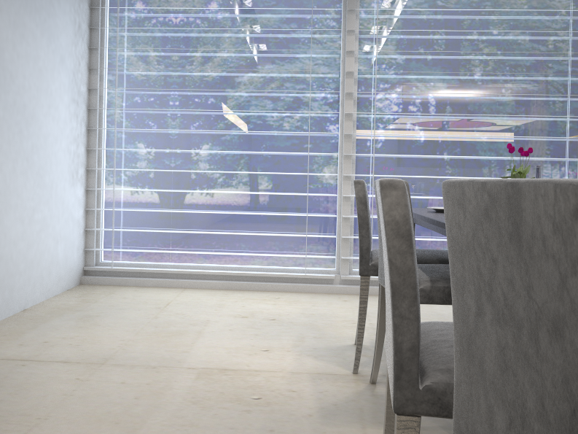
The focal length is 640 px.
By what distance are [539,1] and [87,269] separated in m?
3.60

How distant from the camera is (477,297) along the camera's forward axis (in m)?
0.77

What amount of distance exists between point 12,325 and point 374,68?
2.80 metres

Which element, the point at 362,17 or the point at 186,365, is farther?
the point at 362,17

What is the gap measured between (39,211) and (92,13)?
5.12 feet

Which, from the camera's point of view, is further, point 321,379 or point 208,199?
point 208,199

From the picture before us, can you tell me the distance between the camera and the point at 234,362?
2657 mm

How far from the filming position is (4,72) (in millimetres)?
3161

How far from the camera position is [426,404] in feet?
3.45

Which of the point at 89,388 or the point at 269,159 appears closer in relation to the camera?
the point at 89,388

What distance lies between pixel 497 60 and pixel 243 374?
2.98 m

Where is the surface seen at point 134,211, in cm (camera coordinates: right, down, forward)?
(-110, -4, 453)

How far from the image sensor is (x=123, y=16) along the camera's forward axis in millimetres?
4455

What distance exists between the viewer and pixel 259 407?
2159 millimetres

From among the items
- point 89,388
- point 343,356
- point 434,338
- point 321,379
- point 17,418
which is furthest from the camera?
point 343,356

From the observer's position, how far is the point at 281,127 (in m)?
4.47

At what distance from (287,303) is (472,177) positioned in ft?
4.97

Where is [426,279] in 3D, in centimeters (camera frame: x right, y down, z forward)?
(43, 19, 205)

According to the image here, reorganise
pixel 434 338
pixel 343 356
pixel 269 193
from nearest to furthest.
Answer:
pixel 434 338
pixel 343 356
pixel 269 193

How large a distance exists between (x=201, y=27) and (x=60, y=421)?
3151mm

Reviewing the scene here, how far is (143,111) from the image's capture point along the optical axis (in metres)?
4.49

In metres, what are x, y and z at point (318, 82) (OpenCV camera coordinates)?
(0.21, -0.93, 4.44)

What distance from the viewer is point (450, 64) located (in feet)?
14.5
